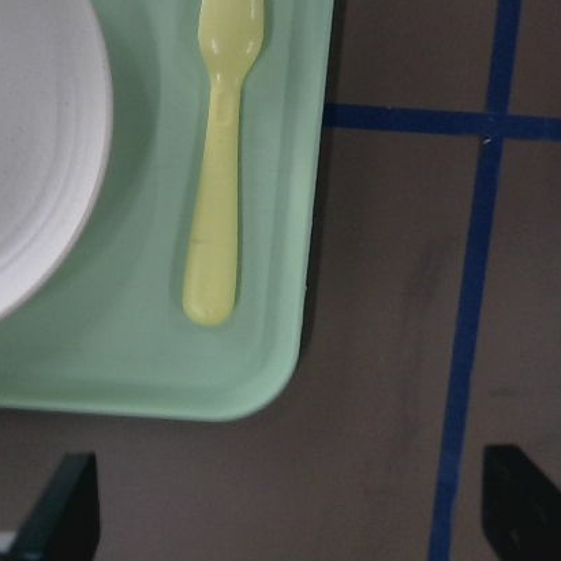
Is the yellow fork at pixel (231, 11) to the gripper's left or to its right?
Left
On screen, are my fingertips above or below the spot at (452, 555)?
Above
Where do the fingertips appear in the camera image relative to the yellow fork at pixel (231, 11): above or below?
Below
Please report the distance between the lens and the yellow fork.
About 25.4 centimetres
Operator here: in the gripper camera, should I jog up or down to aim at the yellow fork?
Up
